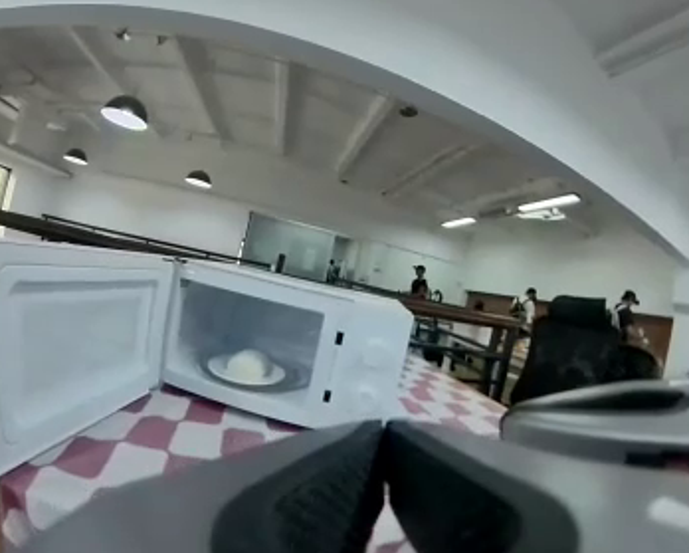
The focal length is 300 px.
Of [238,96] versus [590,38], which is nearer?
[590,38]

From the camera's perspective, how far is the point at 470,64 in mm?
1580

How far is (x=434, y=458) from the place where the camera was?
0.08 meters

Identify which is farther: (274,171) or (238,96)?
(274,171)

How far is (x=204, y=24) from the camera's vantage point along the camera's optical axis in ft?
4.07

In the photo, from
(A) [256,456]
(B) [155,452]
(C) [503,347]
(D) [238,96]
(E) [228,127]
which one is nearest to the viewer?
(A) [256,456]

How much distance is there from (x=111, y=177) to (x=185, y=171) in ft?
4.58

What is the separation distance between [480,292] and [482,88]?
4400 millimetres

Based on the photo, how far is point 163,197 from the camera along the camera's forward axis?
4888 millimetres

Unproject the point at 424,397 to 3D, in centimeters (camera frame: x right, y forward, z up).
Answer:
(22.1, 78.8, -34.3)

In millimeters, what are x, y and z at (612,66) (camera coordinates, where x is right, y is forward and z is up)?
(2465, 1793, 1996)

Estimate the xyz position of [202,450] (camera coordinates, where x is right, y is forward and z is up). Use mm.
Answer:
(-214, 392, -257)

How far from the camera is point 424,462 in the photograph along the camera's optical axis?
0.09 meters

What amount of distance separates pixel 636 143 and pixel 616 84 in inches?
25.75

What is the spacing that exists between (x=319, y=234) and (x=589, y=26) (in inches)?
196.46

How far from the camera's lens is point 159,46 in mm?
2801

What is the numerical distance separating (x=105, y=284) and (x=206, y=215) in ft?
17.52

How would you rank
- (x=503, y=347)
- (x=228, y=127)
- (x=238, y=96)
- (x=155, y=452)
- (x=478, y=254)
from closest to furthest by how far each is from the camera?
(x=155, y=452), (x=503, y=347), (x=238, y=96), (x=228, y=127), (x=478, y=254)

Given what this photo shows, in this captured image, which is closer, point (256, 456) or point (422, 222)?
point (256, 456)

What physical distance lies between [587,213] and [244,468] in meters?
6.02

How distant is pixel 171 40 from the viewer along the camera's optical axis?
8.658 ft

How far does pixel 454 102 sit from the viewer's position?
1.56m

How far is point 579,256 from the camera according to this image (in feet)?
14.24
